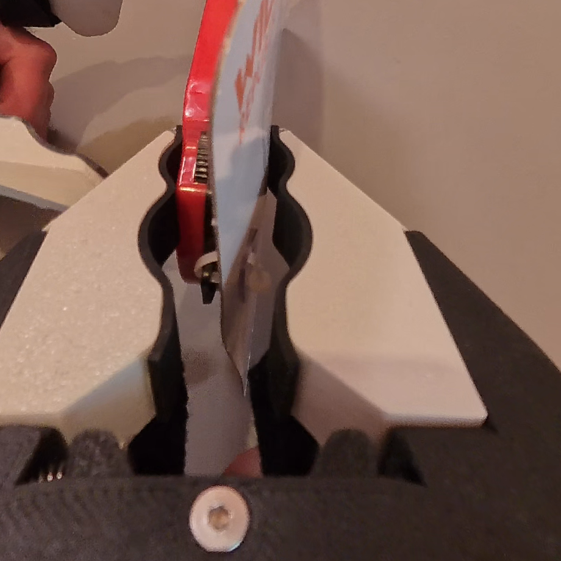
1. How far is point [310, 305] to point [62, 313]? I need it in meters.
0.039 m or so.
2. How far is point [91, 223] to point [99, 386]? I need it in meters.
0.036 m or so.
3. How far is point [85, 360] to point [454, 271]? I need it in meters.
0.062 m or so.
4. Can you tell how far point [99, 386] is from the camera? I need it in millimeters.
68 mm or so.
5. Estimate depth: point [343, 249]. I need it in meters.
I'd say 0.092 m.
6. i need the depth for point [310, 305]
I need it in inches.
Depth: 3.2 in.
